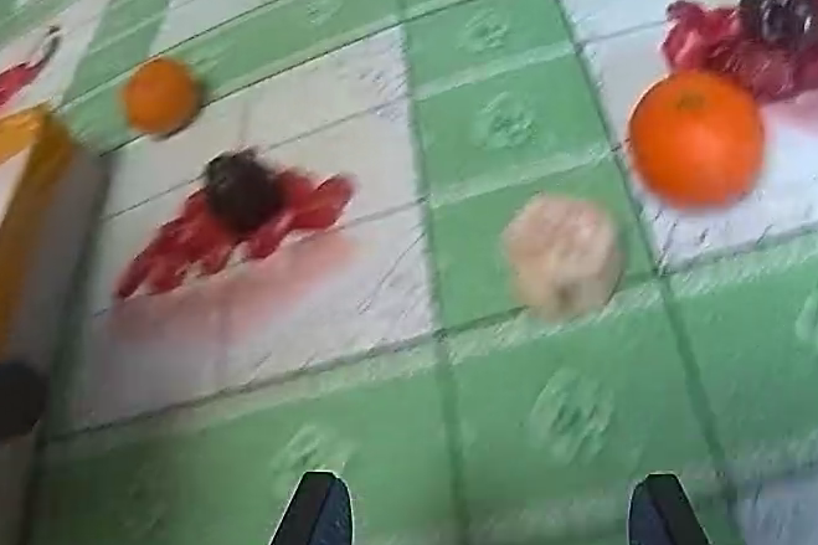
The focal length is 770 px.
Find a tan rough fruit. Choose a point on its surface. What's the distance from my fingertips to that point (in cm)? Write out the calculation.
Where the fingertips would meet: pixel (487, 504), depth ≈ 12.9 cm
Tan rough fruit: pixel (565, 253), depth ≈ 18.1 cm
Ahead = object depth - fingertip depth = 18.1 - 12.9 = 5.2 cm
Right of the fingertips ≈ 1.9 cm
Down from the fingertips ≈ -4.6 cm
Total distance = √(ahead² + right² + down²) = √(5.2² + 1.9² + (-4.6)²) = 7.2 cm
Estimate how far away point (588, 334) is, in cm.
18.3
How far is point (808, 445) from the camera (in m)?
0.150
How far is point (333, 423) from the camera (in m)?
0.192
